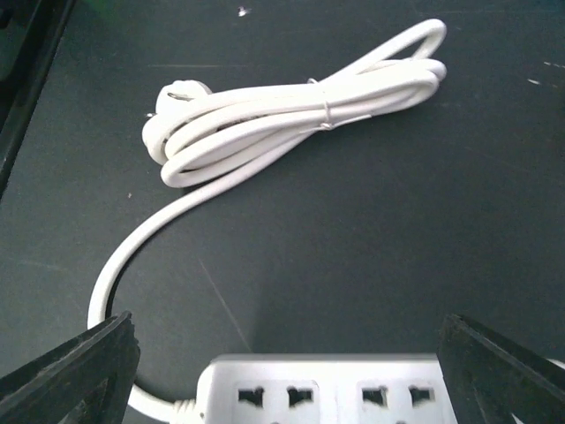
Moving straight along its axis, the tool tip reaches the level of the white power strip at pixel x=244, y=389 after 0.8 in.
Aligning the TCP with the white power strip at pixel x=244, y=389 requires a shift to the left.
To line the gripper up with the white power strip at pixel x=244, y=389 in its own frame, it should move 0.7 in to the left and 2.0 in down.
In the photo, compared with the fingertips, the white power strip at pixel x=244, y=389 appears lower.
